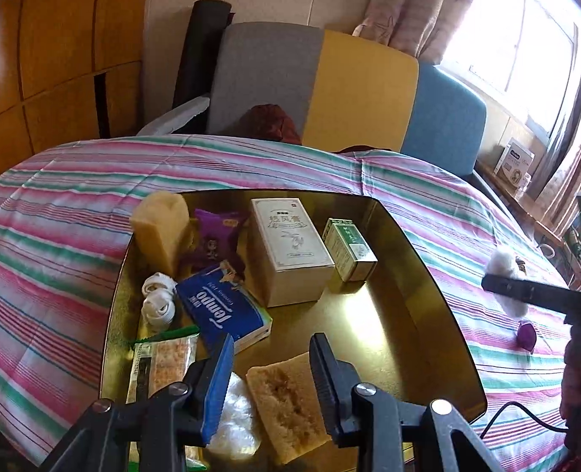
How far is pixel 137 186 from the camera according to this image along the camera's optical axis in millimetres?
350

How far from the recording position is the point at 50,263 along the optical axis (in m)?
0.215

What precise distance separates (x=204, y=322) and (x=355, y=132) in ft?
3.034

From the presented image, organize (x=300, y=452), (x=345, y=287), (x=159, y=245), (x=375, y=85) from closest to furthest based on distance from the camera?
(x=300, y=452) → (x=159, y=245) → (x=345, y=287) → (x=375, y=85)

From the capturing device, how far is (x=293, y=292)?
0.717ft

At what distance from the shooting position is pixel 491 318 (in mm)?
287

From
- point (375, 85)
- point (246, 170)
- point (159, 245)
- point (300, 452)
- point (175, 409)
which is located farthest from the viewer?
point (375, 85)

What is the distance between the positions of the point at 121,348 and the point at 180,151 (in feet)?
1.295

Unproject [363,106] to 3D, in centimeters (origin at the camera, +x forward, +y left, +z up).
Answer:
(86.2, -27.6, 49.1)

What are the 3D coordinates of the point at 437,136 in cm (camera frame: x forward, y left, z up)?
(87.6, -59.2, 41.6)

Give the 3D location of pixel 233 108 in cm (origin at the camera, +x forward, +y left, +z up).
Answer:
(90.7, 21.1, 50.0)

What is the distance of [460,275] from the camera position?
1.120 feet

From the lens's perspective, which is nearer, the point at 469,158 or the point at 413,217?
the point at 413,217

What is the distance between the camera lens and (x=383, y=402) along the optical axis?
0.211 feet

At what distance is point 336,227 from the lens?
0.945 feet

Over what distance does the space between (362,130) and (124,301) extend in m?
0.958

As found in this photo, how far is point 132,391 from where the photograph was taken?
0.127 metres

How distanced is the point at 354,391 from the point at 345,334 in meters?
0.160

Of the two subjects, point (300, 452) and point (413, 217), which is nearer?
point (300, 452)

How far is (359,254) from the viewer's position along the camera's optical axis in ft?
0.854

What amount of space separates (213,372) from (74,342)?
0.627ft

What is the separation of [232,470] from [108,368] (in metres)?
0.111
